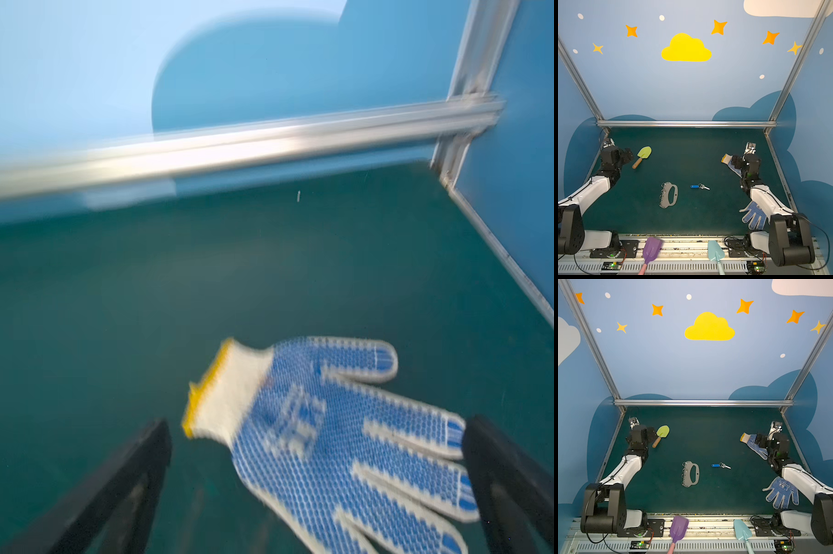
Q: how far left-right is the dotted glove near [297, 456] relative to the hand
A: Left 0.8 centimeters
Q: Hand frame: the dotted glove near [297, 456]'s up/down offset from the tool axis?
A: Down 13.7 centimeters
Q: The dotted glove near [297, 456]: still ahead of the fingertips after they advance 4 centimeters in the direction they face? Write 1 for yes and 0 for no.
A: 1
